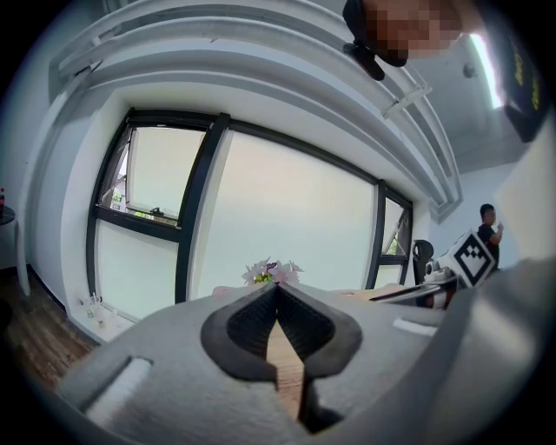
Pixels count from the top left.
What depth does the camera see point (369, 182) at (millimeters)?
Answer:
1240 mm or so.
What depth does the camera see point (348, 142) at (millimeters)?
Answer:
Close to 847 mm.
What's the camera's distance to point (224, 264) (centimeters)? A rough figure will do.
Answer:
Close to 84 cm.
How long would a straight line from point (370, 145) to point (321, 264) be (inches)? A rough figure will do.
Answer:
Around 42 in, point to point.
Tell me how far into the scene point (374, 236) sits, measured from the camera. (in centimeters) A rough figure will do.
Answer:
Roughly 121 cm from the viewpoint.
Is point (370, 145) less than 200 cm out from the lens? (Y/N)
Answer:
Y
